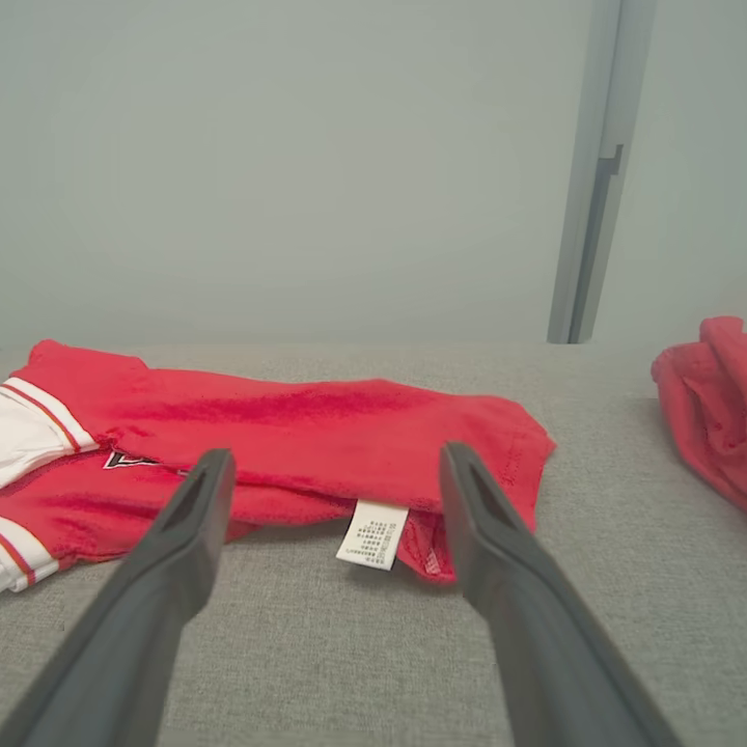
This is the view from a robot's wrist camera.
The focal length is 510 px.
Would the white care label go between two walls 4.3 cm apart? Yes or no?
yes
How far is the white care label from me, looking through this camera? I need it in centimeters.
22.1
